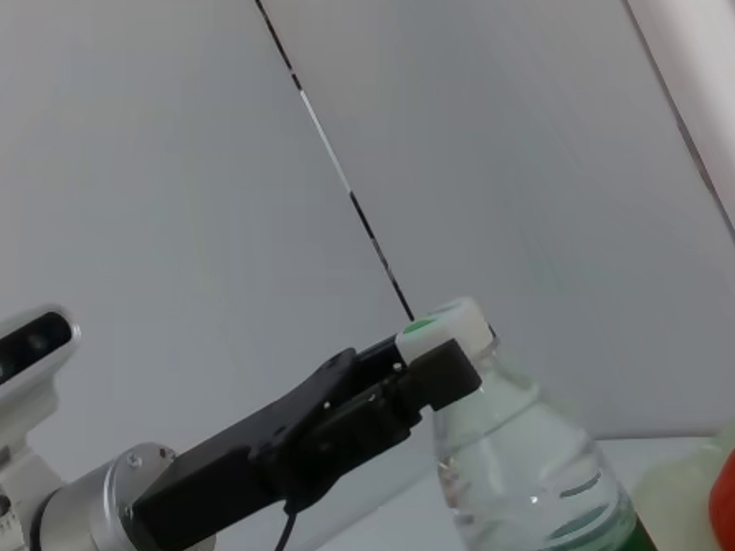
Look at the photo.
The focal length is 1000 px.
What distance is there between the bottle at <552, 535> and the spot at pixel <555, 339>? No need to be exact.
497 mm

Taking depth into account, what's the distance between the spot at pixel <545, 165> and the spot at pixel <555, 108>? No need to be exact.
50 mm

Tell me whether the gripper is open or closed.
mostly closed

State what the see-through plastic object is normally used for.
holding a drink

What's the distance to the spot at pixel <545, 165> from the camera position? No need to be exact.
757 mm

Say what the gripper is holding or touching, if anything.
The gripper is gripping a clear plastic bottle by its white cap.

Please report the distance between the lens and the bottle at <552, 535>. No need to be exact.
340 mm

